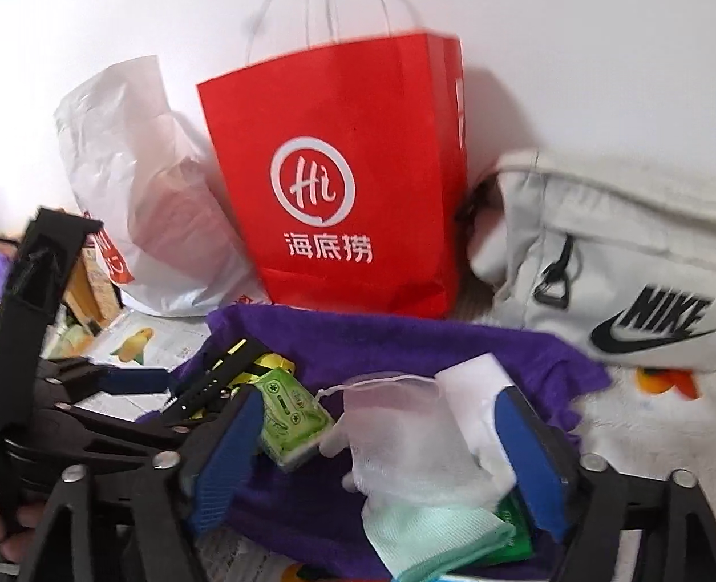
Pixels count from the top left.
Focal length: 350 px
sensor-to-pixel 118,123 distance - 265 millimetres.
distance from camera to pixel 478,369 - 252 millimetres.
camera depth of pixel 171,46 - 369 millimetres.
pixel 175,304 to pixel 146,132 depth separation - 106 millimetres.
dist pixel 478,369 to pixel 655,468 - 183 millimetres.
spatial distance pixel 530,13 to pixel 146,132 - 405 millimetres.
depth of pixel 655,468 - 177 millimetres.
